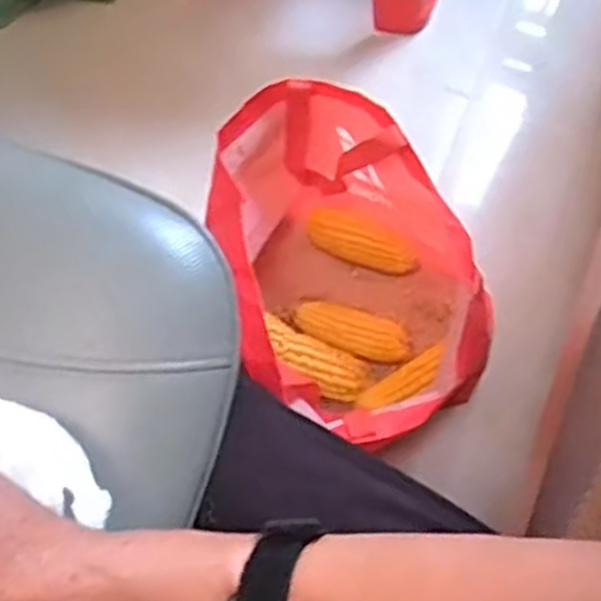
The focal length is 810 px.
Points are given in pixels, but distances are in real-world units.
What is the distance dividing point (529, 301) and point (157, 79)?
0.543 meters

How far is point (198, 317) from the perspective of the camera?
45.3 centimetres

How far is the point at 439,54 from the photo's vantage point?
1003mm

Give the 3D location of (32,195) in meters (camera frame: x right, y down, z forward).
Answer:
(-0.146, -0.057, 0.448)

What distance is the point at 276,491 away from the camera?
0.427 m

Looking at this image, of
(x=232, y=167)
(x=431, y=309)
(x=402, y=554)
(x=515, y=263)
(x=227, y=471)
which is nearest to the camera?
(x=402, y=554)

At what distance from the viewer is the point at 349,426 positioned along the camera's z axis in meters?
0.679

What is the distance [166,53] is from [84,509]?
75.8 centimetres

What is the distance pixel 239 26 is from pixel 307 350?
1.466 feet

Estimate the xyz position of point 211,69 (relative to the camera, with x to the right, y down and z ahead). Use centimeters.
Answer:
(-11.2, -29.2, 102.8)

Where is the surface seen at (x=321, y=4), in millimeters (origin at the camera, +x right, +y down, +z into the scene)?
(26, -367, 1007)

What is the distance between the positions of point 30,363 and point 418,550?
242 millimetres

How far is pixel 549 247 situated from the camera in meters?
0.955

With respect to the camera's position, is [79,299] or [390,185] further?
[390,185]

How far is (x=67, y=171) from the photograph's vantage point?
1.496 ft

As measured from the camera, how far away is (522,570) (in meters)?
0.270

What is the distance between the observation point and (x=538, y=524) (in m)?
0.512

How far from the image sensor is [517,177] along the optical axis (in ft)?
3.126

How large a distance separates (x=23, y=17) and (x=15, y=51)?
0.046 metres

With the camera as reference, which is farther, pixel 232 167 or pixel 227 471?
pixel 232 167

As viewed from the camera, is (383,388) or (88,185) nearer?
(88,185)

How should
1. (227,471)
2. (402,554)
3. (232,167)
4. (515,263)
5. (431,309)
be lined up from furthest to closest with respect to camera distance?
(515,263) → (431,309) → (232,167) → (227,471) → (402,554)

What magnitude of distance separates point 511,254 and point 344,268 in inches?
9.24
